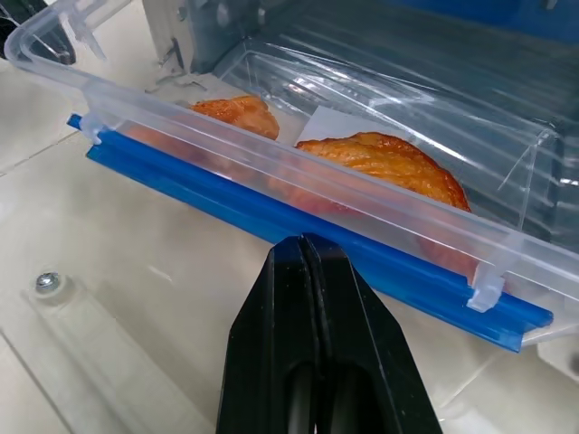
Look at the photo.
is pixel (44, 272) further away than 4.7 inches from cam
(yes/no)
Answer:
yes
Tell me how far it is between pixel (76, 213) and pixel (44, 272). Reply in plain English.
Answer:
Around 1.5 inches.
Give the depth of pixel (421, 130) relative to the camera. Reply in plain English.
Answer:
I'd say 7.3 inches.
Distance from camera: which is greater, pixel (270, 15) or pixel (550, 152)? Reply in plain English.
Answer:
That's pixel (270, 15).
